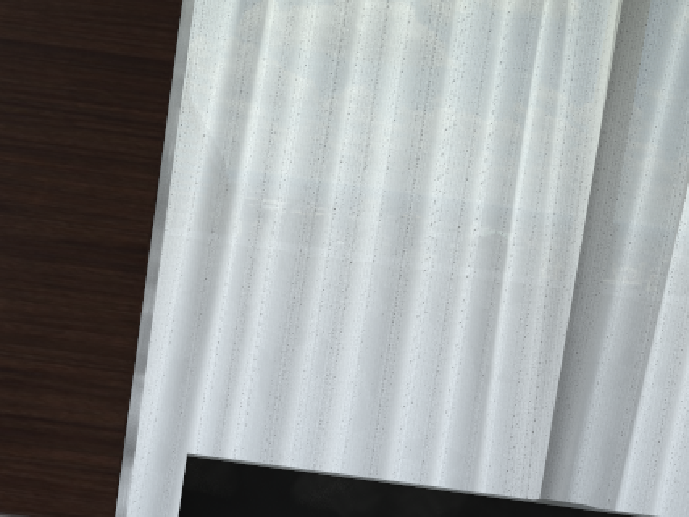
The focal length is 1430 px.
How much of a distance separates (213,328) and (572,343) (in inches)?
35.5

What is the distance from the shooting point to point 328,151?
11.6 ft

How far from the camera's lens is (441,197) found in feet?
12.0

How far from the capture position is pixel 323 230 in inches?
142

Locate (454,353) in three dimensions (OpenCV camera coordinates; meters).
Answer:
(0.28, 0.24, 3.68)

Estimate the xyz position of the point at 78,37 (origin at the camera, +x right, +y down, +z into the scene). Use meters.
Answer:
(-0.38, -0.31, 2.01)

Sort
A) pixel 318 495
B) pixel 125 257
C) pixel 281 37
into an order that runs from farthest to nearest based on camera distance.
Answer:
pixel 281 37, pixel 318 495, pixel 125 257

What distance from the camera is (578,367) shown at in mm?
3653

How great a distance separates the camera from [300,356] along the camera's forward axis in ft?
11.9

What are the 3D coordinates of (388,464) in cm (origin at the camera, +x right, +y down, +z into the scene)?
(11, 53, 368)

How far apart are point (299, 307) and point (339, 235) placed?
0.69 feet

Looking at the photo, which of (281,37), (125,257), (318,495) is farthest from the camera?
(281,37)

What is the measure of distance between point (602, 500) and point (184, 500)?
1687 millimetres

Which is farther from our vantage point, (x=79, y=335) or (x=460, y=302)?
(x=460, y=302)

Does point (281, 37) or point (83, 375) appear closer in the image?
point (83, 375)

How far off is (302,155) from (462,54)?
472 millimetres

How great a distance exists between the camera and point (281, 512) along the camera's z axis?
227 centimetres

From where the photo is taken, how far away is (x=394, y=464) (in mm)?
3710

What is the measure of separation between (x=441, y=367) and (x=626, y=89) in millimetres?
822

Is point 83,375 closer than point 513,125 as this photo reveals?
Yes

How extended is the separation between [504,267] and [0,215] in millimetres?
1839

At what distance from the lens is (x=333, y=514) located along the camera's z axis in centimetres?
228

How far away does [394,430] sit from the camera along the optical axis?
3.68 m
